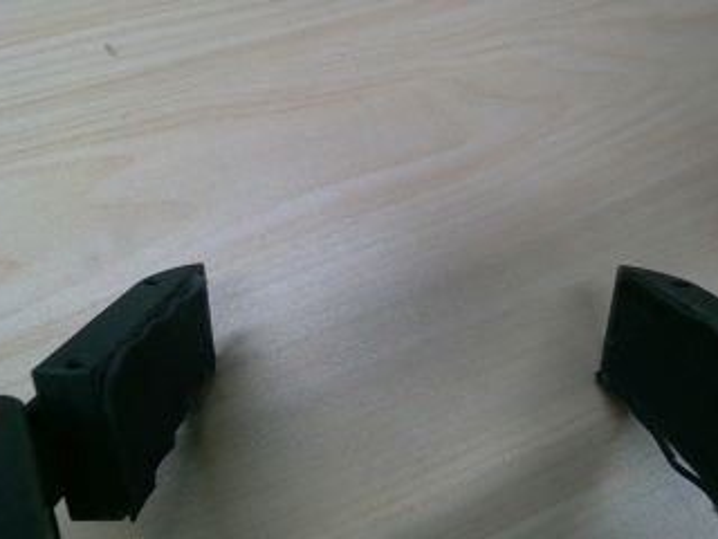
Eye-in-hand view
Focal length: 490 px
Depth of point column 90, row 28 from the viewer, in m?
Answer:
0.155 m
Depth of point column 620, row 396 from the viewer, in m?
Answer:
0.092 m
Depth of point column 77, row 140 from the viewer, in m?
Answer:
0.134 m
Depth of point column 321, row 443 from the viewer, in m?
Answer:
0.097 m
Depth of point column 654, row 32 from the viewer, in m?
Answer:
0.150 m
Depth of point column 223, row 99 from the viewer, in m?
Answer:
0.140 m
